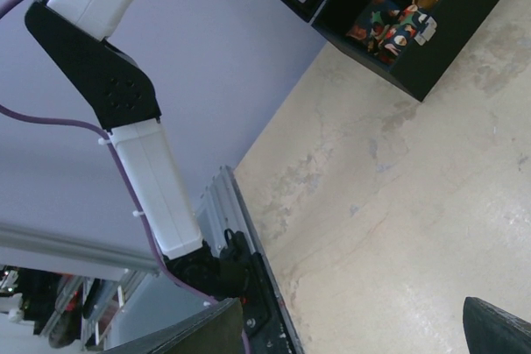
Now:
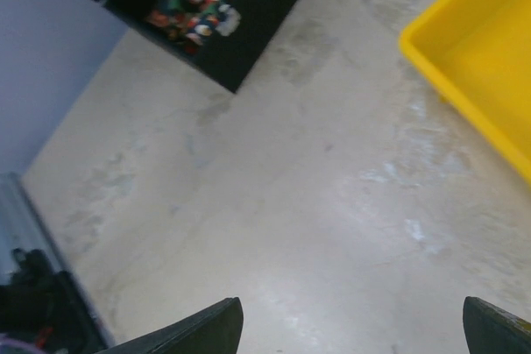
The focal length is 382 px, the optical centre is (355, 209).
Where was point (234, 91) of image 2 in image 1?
[421, 99]
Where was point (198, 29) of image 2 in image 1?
[396, 39]
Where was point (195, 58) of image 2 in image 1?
[391, 67]
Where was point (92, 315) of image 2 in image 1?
[276, 294]
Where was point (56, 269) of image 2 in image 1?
[252, 250]
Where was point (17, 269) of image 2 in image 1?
[225, 245]
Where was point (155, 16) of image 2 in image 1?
[356, 30]
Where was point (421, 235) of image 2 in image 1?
out of view
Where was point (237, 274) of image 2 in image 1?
[409, 280]
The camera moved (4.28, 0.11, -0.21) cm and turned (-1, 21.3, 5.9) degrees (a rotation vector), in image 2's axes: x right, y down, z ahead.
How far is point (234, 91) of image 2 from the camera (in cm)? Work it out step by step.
Same point in image 1: (421, 99)
Lens distortion: small
With the camera's turn undone = (421, 99) rotated by (1, -21.3, -5.9) degrees = (265, 92)
Disparity in x = 265 - 234 = 31 px
Pixels from centre = 265 - 355 = -90 px
Depth = (focal length * move right - pixels from centre * move ahead) / disparity = (382 * 4.28 - (-90) * (-0.21)) / 31 = (1634.96 - 18.9) / 31 = 1616.06 / 31 = 52.1 cm
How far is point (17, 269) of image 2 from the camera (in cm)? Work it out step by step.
Same point in image 1: (225, 245)
Lens distortion: too large to triangulate
Estimated depth ≈ 58.7 cm
